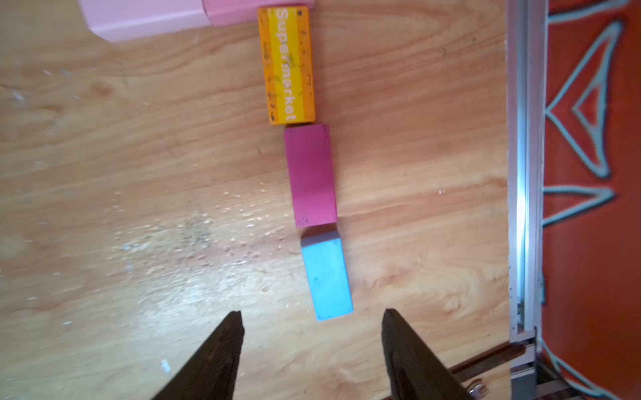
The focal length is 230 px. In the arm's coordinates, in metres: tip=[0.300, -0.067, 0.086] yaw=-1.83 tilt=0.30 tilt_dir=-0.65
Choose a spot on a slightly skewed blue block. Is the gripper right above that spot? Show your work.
Slightly skewed blue block: pixel (327, 278)
Spot straight below the gripper: (305, 256)
Error right in the image: about 0.016 m
Error up in the image: about -0.017 m
Image right, in the arm's axes = (cos(yaw), sin(yaw)) = (cos(-1.83), sin(-1.83)) = (-0.256, -0.967)
Image up, in the arm's axes = (-sin(yaw), cos(yaw)) = (0.967, -0.256)
Move = error right * image right + error up * image up = 0.016 * (-0.256, -0.967) + (-0.017) * (0.967, -0.256) = (-0.021, -0.011) m
New position = tip + move = (0.300, -0.067) + (-0.021, -0.011) = (0.279, -0.078) m
Length of the move = sqrt((-0.021)^2 + (-0.011)^2) = 0.024 m
Lined up (within 0.02 m)? 0.024 >= 0.02, so no
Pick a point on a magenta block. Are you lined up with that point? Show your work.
Magenta block: pixel (310, 175)
Spot straight below the gripper: (305, 256)
Error right in the image: about 0.004 m
Error up in the image: about 0.053 m
Image right, in the arm's axes = (cos(yaw), sin(yaw)) = (cos(-1.83), sin(-1.83)) = (-0.256, -0.967)
Image up, in the arm's axes = (-sin(yaw), cos(yaw)) = (0.967, -0.256)
Move = error right * image right + error up * image up = 0.004 * (-0.256, -0.967) + 0.053 * (0.967, -0.256) = (0.050, -0.017) m
New position = tip + move = (0.300, -0.067) + (0.050, -0.017) = (0.350, -0.084) m
Length of the move = sqrt(0.050^2 + (-0.017)^2) = 0.053 m
Lined up (within 0.02 m)? 0.053 >= 0.02, so no
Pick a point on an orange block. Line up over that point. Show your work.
Orange block: pixel (287, 66)
Spot straight below the gripper: (305, 256)
Error right in the image: about -0.011 m
Error up in the image: about 0.112 m
Image right, in the arm's axes = (cos(yaw), sin(yaw)) = (cos(-1.83), sin(-1.83)) = (-0.256, -0.967)
Image up, in the arm's axes = (-sin(yaw), cos(yaw)) = (0.967, -0.256)
Move = error right * image right + error up * image up = -0.011 * (-0.256, -0.967) + 0.112 * (0.967, -0.256) = (0.111, -0.018) m
New position = tip + move = (0.300, -0.067) + (0.111, -0.018) = (0.411, -0.085) m
Length of the move = sqrt(0.111^2 + (-0.018)^2) = 0.112 m
Already lined up (within 0.02 m)? 0.112 >= 0.02, so no
